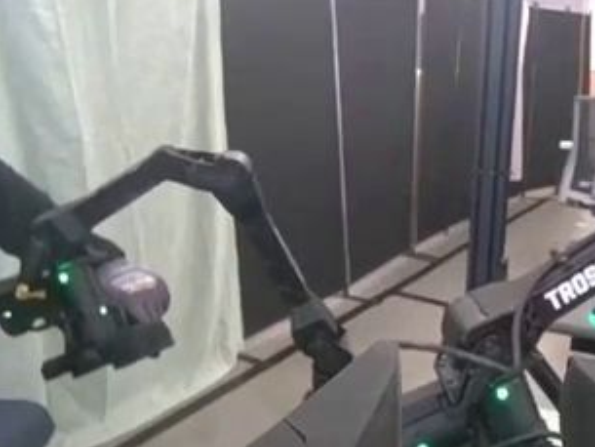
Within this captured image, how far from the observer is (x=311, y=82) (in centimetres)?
314.0

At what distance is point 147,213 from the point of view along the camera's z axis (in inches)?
97.04

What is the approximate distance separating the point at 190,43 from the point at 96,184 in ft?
2.133

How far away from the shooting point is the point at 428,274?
12.689 ft

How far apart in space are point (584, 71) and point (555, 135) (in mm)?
573

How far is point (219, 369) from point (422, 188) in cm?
187.4

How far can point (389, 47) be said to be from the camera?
356.6 cm

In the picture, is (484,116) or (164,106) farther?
(164,106)

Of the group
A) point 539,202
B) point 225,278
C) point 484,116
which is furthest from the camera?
point 539,202

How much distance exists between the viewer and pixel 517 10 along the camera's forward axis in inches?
26.01

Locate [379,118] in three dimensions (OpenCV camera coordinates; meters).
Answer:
(0.474, -0.597, 3.600)

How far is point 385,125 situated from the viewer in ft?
12.005

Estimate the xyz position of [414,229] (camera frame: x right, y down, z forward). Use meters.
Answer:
(0.766, 0.037, 4.058)

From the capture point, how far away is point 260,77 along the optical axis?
2.882 m

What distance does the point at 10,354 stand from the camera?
6.888 ft

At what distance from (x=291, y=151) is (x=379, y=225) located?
0.903m

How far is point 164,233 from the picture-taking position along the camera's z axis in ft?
8.325

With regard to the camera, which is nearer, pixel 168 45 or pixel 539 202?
pixel 168 45

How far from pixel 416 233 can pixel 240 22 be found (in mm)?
1893

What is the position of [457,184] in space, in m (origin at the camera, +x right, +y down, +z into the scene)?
(1.139, -0.280, 4.395)

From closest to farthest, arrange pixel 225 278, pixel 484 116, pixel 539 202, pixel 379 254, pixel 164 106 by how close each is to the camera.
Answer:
pixel 484 116 < pixel 164 106 < pixel 225 278 < pixel 379 254 < pixel 539 202

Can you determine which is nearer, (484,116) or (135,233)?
(484,116)

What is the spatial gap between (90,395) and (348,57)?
2.001m
